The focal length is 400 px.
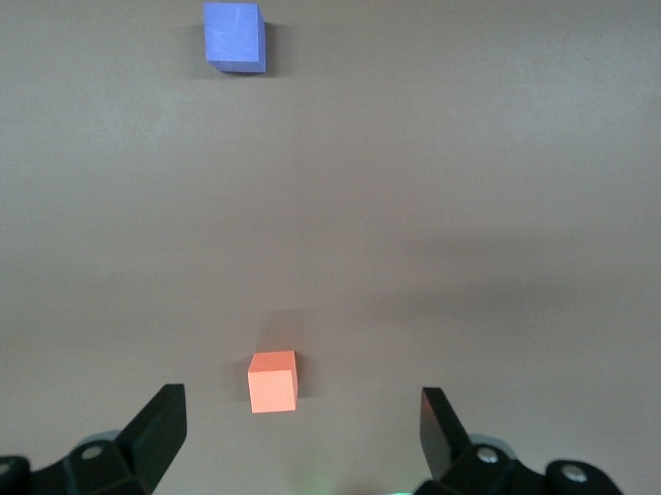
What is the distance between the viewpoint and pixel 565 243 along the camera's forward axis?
574mm

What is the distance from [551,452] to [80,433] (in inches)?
29.63

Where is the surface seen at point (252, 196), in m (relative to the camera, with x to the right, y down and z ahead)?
(-0.110, -0.072, 0.544)

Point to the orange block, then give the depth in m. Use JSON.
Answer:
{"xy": [274, 389], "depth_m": 0.546}

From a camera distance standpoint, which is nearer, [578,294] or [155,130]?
[155,130]

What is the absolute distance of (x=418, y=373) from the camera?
611 mm

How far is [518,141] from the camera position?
540mm

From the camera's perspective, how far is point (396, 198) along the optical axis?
1.807 feet

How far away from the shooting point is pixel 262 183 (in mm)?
540

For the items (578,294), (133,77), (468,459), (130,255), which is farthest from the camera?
(578,294)

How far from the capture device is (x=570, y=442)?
25.56 inches

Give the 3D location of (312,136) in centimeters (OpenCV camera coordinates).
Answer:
(-2.7, -14.9, 52.9)

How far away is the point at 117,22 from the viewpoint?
1.608 feet

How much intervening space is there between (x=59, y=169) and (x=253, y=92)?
0.28 metres

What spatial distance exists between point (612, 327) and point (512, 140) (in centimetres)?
33.2

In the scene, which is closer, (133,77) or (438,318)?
(133,77)

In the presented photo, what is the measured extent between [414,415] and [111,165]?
57.3cm

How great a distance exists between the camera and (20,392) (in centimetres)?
59.2
